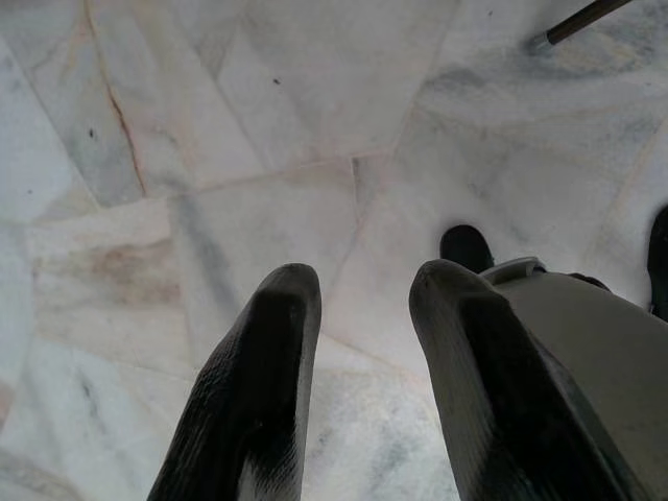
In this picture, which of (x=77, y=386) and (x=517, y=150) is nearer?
(x=517, y=150)

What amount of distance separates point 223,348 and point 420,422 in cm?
66.7

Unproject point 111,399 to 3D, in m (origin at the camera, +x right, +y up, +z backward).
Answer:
(-0.437, -0.288, -0.815)

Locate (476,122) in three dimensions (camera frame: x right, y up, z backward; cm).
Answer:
(20.8, 19.1, -62.9)

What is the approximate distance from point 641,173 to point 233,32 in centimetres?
66.2

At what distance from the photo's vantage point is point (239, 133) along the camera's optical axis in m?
0.710

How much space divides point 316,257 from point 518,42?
440 millimetres

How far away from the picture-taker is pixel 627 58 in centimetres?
58.3

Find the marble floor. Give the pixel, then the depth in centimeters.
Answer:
(210, 157), 72.6 centimeters

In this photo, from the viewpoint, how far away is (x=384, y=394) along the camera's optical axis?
675mm

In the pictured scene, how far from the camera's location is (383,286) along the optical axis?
2.193 ft

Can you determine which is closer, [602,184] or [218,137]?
[602,184]

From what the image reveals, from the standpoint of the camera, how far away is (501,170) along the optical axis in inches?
24.58

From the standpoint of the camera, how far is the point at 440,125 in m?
0.639

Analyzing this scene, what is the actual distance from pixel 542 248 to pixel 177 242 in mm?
598

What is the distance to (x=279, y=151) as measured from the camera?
2.284 feet

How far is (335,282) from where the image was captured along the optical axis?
686mm

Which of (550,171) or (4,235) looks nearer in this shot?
(550,171)
